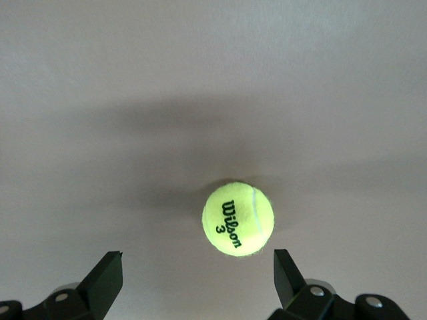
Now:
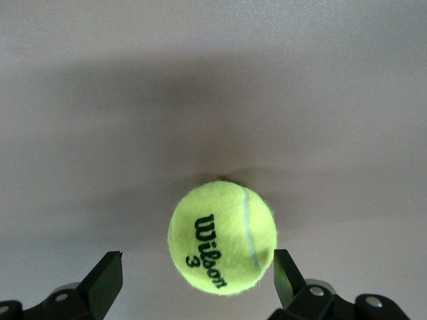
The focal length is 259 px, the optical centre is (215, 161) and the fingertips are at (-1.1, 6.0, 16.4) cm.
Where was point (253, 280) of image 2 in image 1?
[259, 245]
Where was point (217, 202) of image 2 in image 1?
[236, 193]
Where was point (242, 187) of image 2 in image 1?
[251, 186]
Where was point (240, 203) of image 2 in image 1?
[250, 194]
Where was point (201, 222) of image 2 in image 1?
[226, 204]
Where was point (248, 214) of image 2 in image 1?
[255, 201]
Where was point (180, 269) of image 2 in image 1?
[210, 237]
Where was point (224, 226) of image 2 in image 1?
[240, 207]
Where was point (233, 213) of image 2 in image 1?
[245, 200]
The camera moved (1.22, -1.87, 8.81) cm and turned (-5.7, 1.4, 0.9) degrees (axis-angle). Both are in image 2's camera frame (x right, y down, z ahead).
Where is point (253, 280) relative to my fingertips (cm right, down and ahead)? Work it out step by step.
Match in image 1: (259, 245)
Lens distortion: small
Without the rotation = (259, 245) rotated by (5.7, -1.4, -0.9) degrees = (253, 216)
Shift in y = 216 - 280 = -64 px
Pixels from centre = 216 - 161 = 55 px
Depth = (focal length × move down - pixels from centre × move ahead) / shift = (259 × (-1.87) - 55 × 8.81) / (-64) = (-484.33 - 484.55) / (-64) = -968.88 / (-64) = 15.1 cm
Right of the camera = (x - centre x) × depth / focal length = (253 - 215) × 15.1 / 259 = 2.2 cm
Down from the camera = (y - centre y) × depth / focal length = (280 - 161) × 15.1 / 259 = 6.9 cm
From the fingertips = (right, down, depth) - fingertips = (2.2, 6.9, 15.1) - (-1.1, 6.0, 16.4) = (3.3, 0.9, -1.3) cm
If I closed now, would that point be between the fingertips? maybe
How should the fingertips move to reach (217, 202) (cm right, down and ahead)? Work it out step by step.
Match in image 1: (236, 193)
Lens distortion: small
Without the rotation = (236, 193) rotated by (5.7, -1.4, -0.9) degrees = (230, 167)
Shift in y = 167 - 202 = -35 px
Pixels from centre = 167 - 161 = 6 px
Depth = (focal length × move down - pixels from centre × move ahead) / shift = (259 × (-1.87) - 6 × 8.81) / (-35) = (-484.33 - 52.86) / (-35) = -537.19 / (-35) = 15.3 cm
Right of the camera = (x - centre x) × depth / focal length = (217 - 215) × 15.3 / 259 = 0.1 cm
Down from the camera = (y - centre y) × depth / focal length = (202 - 161) × 15.3 / 259 = 2.4 cm
From the fingertips = (right, down, depth) - fingertips = (0.1, 2.4, 15.3) - (-1.1, 6.0, 16.4) = (1.2, -3.6, -1.1) cm
If I closed now, would that point be between the fingertips? no
